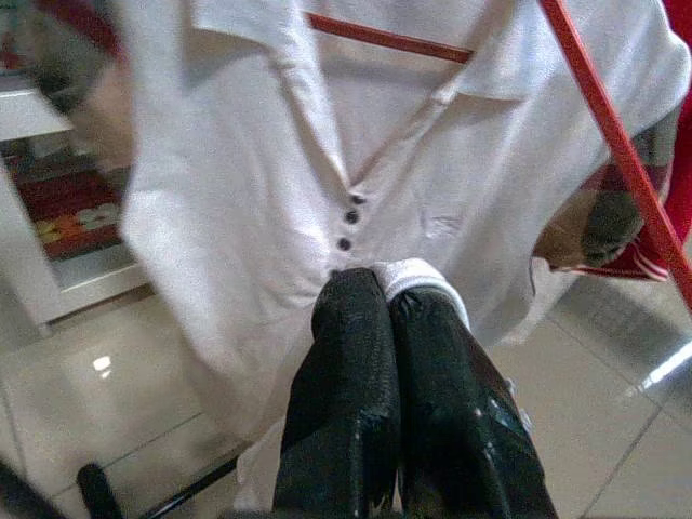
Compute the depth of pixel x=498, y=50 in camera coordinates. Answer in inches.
9.2 in
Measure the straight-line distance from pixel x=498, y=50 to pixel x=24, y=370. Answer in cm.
98.8 cm
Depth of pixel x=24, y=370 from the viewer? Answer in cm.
84.8 cm
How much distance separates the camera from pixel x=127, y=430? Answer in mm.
831 mm
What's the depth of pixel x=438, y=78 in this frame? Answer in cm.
25.3 cm
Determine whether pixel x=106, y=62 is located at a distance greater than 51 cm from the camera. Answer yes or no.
no
